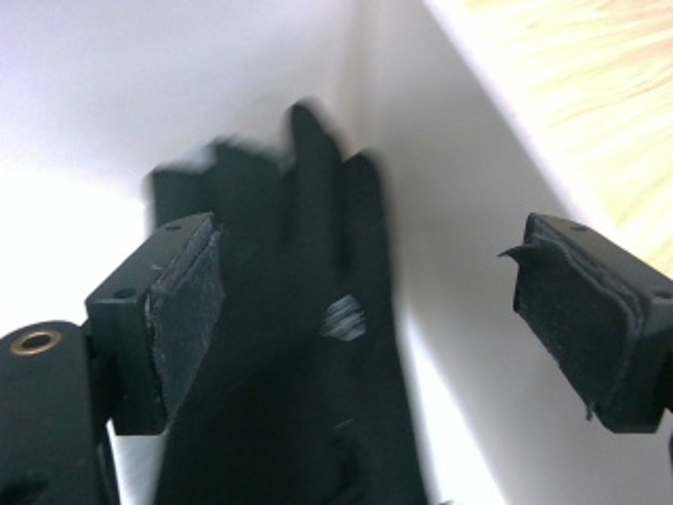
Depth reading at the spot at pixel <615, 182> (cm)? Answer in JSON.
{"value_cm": 31.1}
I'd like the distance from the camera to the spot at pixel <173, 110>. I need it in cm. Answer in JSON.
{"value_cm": 21.1}
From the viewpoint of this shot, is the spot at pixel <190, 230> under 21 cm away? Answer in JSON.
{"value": true}
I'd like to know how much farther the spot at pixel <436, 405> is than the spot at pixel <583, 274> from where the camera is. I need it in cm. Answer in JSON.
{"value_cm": 14.2}
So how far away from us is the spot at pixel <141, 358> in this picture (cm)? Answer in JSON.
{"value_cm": 7.3}
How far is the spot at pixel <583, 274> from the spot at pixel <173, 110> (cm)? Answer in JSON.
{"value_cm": 18.9}
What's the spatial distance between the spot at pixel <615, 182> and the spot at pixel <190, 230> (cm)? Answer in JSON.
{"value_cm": 31.3}
